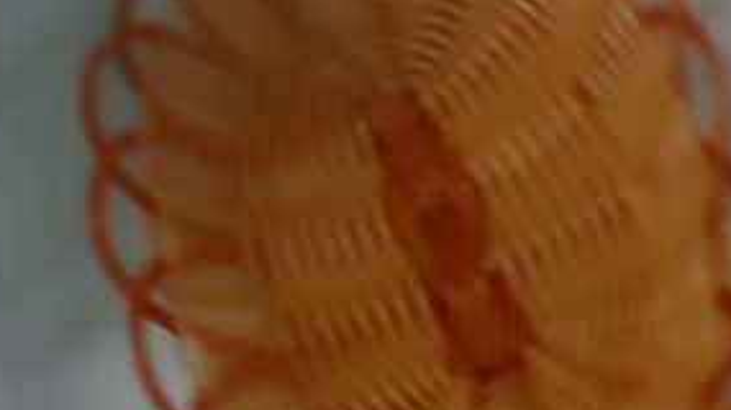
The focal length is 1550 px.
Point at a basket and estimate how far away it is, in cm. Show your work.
Pixel: (429, 172)
Endpoints: (129, 303), (729, 93)
Span in the image = √((729 − 129)² + (303 − 93)²) = 636 px
Physical span ≈ 12.9 cm
Depth = focal length × physical span ÷ span in the image = 1550 × 12.9 ÷ 636 = 31.4 cm
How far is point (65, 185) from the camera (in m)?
0.37
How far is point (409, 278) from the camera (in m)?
0.32
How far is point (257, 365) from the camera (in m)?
0.30
